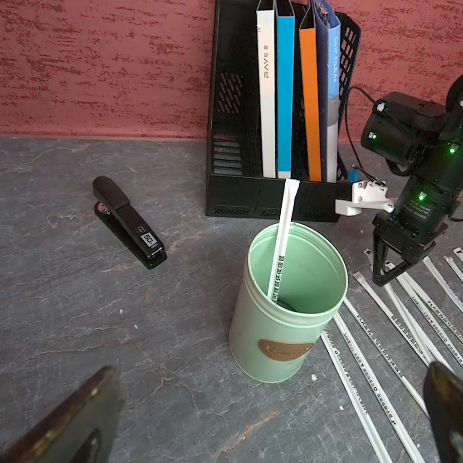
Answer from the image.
[request] If you covered the left half of this photo with your hand, would most of the black stapler still be visible?
[reply] No.
[request] In the camera view, is neither 'the gripper is right of the black stapler' nor 'the black stapler is left of the gripper' false?
[reply] Yes.
[request] Cutting away the image from the bottom up, is the black stapler gone before the mint-green cup?
[reply] No.
[request] First claim: the mint-green cup is nearer the camera than the black stapler. Second claim: the black stapler is nearer the camera than the mint-green cup. Which is false, the first claim or the second claim?
[reply] The second claim.
[request] If an editor dragged the two together until they overlapped, respecting occlusion by depth, which of the black stapler or the mint-green cup would get covered?
[reply] The black stapler.
